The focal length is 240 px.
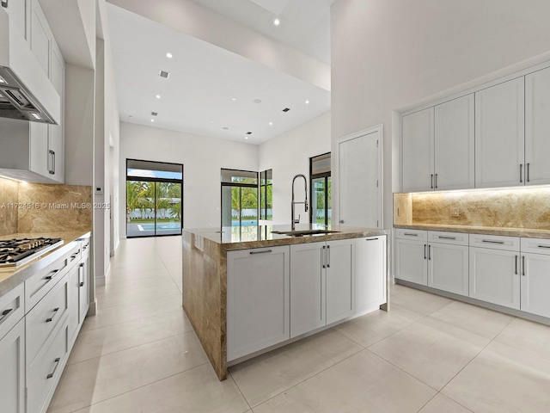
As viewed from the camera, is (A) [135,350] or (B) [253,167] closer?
(A) [135,350]

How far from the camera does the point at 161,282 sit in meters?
3.59

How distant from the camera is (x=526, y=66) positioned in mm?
2504

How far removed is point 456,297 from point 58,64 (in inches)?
194

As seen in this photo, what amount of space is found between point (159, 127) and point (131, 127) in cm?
89

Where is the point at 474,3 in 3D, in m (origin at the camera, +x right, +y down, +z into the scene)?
(2.28, -2.32, 2.77)

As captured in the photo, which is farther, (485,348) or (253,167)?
(253,167)

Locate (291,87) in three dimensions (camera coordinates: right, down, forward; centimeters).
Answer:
(41, -288, 586)

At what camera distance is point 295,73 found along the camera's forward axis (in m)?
5.45

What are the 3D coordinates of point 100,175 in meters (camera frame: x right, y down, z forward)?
(-2.48, -0.45, 3.44)

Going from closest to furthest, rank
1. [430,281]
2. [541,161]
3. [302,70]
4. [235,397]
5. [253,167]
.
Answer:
[235,397] → [541,161] → [430,281] → [302,70] → [253,167]

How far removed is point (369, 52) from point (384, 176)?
202cm

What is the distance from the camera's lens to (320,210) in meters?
7.95

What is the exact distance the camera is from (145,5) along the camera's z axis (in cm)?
385

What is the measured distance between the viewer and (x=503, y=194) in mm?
3021

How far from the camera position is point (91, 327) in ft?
7.42

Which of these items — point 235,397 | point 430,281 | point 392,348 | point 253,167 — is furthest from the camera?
point 253,167

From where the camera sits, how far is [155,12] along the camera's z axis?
393 centimetres

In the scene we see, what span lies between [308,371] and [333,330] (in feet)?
2.06

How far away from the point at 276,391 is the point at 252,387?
15cm

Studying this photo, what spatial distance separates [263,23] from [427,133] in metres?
3.81

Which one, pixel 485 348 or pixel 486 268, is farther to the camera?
pixel 486 268

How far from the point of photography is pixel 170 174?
29.8ft
